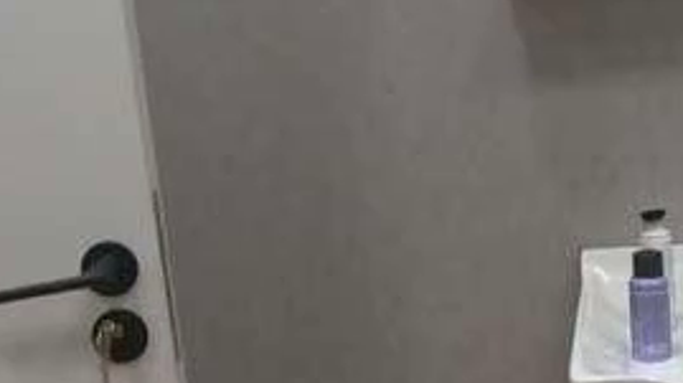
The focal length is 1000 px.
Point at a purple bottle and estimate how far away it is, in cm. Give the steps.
Location: (651, 287)
Edge pixels: (651, 249), (651, 361)
Span in the image = 361 - 249 = 112 px
Actual span: about 12.8 cm
Distance = focal length * actual span / span in the image = 1000 * 12.8 / 112 = 114.3 cm
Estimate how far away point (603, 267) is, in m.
1.39
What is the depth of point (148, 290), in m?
0.95
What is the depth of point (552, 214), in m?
1.43
